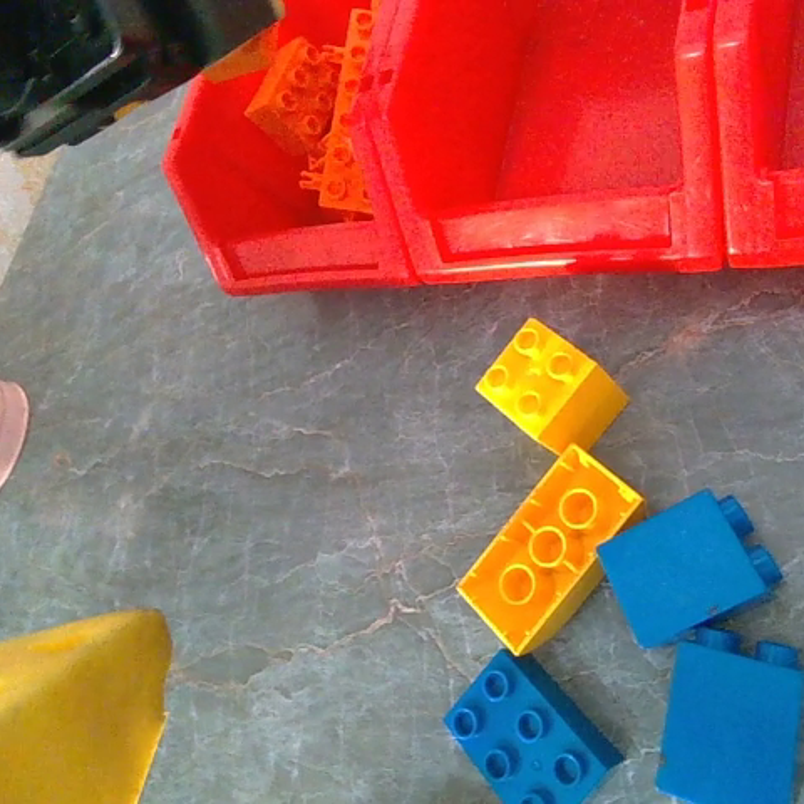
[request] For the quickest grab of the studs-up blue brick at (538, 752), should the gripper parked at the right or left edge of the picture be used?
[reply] right
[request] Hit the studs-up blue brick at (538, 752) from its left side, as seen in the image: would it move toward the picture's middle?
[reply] no
